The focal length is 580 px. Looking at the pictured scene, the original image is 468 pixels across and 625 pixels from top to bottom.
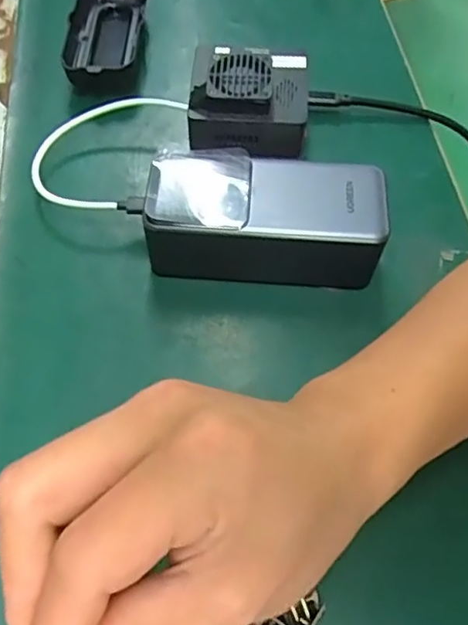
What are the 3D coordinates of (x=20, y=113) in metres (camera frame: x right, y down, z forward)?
(-0.149, -0.139, 0.399)

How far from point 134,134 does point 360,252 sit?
191 mm

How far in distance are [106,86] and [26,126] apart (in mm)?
64

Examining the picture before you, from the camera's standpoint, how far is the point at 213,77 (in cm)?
35.8

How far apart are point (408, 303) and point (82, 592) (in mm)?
254

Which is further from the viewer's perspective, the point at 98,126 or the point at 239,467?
the point at 98,126

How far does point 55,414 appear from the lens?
30.9 centimetres

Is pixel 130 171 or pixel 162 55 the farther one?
pixel 162 55

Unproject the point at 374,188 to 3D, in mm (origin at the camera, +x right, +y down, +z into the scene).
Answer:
(76, -67, 314)

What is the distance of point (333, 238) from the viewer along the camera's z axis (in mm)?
305

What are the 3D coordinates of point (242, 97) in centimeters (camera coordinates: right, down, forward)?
(0.5, -13.2, 35.3)

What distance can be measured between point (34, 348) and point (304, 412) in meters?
0.178

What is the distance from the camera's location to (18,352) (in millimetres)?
320

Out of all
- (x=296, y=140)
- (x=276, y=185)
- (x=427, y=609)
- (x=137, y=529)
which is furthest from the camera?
(x=296, y=140)

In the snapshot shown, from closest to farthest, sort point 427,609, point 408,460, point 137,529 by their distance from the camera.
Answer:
point 137,529 < point 408,460 < point 427,609

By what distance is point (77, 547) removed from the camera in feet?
0.481

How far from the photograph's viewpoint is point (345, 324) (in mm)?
339

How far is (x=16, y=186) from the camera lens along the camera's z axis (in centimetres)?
36.9

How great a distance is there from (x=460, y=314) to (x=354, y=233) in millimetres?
71

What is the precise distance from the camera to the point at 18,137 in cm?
38.9

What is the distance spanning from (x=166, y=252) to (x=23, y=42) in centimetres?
23.2

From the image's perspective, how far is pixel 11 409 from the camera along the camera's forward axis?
1.003ft

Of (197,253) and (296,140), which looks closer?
(197,253)
